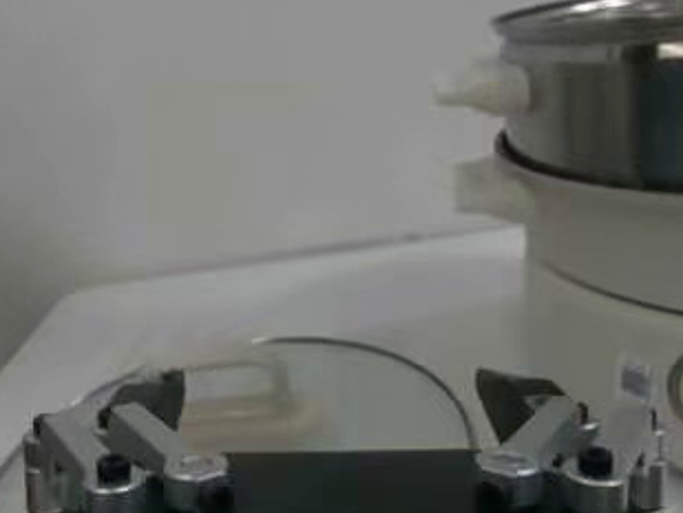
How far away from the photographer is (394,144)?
2.334ft

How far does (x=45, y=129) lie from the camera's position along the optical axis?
2.278ft

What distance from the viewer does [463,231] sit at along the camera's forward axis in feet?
2.43

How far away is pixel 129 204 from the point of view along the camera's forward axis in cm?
72.2

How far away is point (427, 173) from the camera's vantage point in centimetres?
72.2

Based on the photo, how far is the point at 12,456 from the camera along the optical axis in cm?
46.1

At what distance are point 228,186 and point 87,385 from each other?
257mm

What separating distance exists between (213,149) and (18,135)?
0.20 meters

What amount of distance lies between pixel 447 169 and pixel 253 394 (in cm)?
37.7

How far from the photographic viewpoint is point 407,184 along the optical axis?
2.381ft

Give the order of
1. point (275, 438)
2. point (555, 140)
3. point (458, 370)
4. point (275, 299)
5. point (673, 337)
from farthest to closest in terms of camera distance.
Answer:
point (275, 299)
point (458, 370)
point (275, 438)
point (555, 140)
point (673, 337)

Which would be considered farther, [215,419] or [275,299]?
[275,299]

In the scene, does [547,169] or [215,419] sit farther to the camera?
[215,419]

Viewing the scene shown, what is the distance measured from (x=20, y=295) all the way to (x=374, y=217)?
381 millimetres

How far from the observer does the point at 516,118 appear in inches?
15.48

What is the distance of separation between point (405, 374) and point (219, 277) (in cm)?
28.0

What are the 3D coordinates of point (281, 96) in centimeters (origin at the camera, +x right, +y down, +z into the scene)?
(-5.9, -15.5, 69.2)

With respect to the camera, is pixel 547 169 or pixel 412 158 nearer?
pixel 547 169

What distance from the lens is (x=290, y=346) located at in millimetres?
557

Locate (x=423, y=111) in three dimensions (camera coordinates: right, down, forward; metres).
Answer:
(0.078, -0.140, 0.701)

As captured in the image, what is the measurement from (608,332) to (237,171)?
0.44 metres

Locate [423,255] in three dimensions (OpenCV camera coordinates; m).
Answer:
(0.076, -0.002, 0.698)

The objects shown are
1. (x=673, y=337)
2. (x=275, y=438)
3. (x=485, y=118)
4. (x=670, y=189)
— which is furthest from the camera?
(x=485, y=118)
